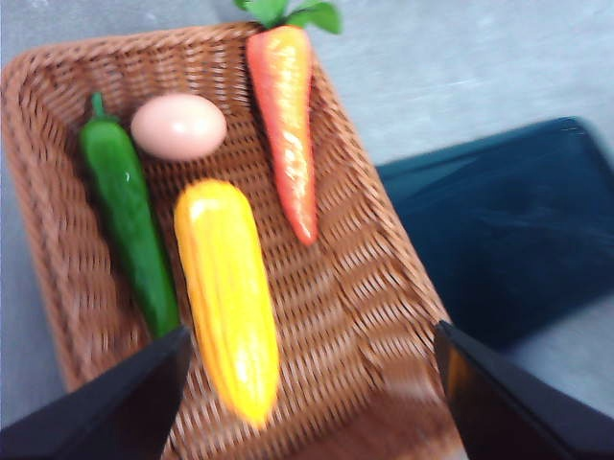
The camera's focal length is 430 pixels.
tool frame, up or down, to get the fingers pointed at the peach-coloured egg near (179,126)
Up
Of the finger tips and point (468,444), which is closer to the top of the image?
The finger tips
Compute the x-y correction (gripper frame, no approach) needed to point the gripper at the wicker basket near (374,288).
Right: 38 mm; down: 64 mm
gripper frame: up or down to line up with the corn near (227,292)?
Down
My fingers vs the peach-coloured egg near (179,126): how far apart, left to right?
Left: 87 mm
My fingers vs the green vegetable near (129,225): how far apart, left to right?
Left: 110 mm
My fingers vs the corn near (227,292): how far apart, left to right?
Left: 49 mm
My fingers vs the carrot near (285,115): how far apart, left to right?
Left: 20 mm
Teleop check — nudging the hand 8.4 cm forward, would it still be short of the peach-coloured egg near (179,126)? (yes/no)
Yes
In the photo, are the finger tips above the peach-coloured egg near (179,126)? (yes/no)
No
